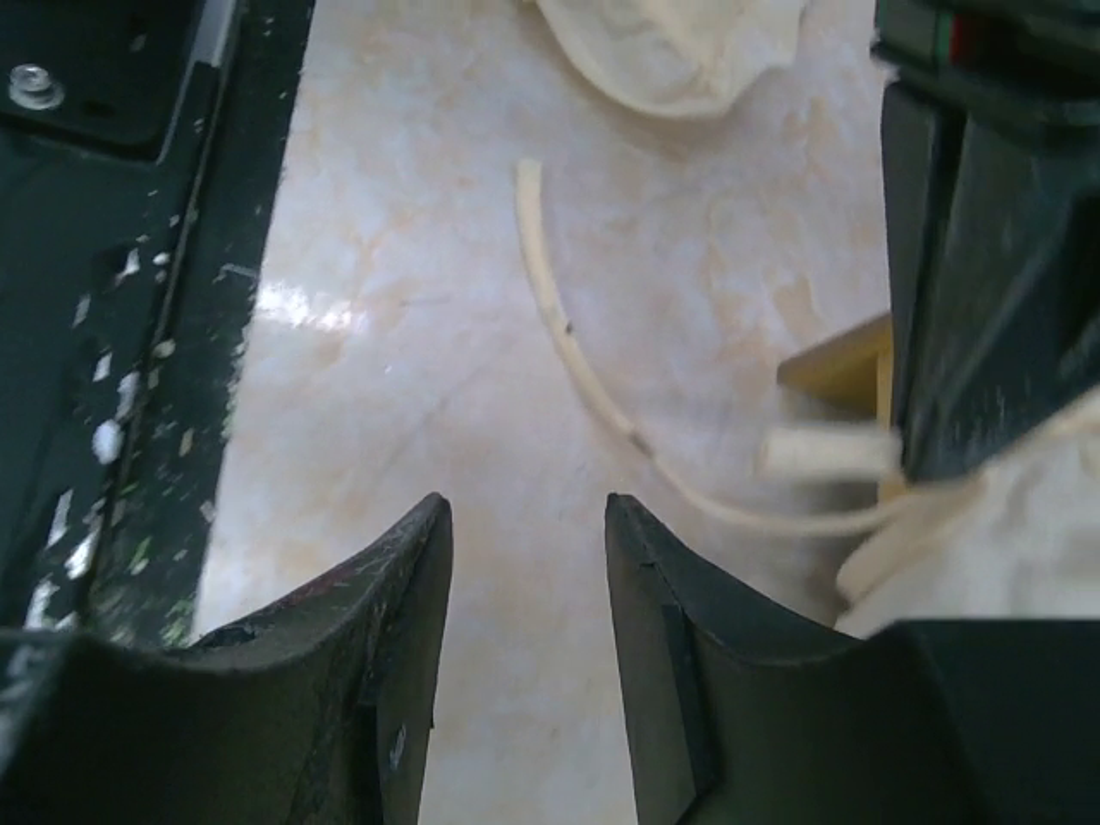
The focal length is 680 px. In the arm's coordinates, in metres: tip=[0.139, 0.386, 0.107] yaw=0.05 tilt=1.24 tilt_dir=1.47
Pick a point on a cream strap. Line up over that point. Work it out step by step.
Cream strap: at (605, 408)
Spot straight below the gripper: (427, 560)
Error right in the image ≈ 0.068 m
Error up in the image ≈ 0.064 m
Image right, in the arm's axes = (cos(yaw), sin(yaw)) = (cos(0.05), sin(0.05)) = (0.999, 0.050)
Image up, in the arm's axes = (-sin(yaw), cos(yaw)) = (-0.050, 0.999)
Move = error right · image right + error up · image up = 0.068 · (0.999, 0.050) + 0.064 · (-0.050, 0.999) = (0.065, 0.067) m
Target = tip + move = (0.139, 0.386) + (0.065, 0.067) = (0.204, 0.453) m
Distance to move = √(0.065² + 0.067²) = 0.093 m
Already lined up (within 0.02 m)? 0.093 ≥ 0.02, so no
